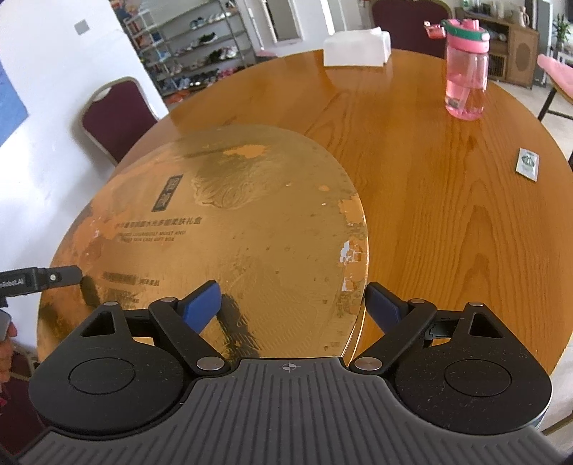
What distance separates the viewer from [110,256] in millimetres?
199

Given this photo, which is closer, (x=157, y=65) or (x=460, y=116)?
(x=460, y=116)

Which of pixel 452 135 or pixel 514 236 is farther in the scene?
pixel 452 135

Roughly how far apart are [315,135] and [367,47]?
33.2cm

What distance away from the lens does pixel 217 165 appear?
0.745ft

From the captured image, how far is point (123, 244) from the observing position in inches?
7.97

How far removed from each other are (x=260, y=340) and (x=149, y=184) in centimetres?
20.4

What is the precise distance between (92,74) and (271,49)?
211.2cm

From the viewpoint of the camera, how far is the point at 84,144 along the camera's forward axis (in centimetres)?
112.6

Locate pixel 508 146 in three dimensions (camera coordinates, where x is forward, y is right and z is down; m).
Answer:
(0.312, 0.345, -0.131)

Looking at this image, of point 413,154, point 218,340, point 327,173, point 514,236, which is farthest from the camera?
point 413,154

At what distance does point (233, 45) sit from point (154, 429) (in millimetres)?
3339

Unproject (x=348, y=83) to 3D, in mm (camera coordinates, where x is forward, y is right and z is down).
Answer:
(523, 122, -320)

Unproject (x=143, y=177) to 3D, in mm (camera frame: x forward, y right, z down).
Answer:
(256, -164, -55)

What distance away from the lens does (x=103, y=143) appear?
1.10 meters

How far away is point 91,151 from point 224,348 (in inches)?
64.00

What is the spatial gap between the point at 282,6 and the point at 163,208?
9.933 feet

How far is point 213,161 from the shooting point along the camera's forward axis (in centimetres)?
23.2

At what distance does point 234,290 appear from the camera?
0.489 ft

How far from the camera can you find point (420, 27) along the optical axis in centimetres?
84.9

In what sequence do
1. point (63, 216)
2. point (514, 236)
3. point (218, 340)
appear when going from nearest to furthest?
point (218, 340) < point (514, 236) < point (63, 216)

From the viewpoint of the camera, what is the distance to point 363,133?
0.40 meters

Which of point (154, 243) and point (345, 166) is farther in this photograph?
point (345, 166)
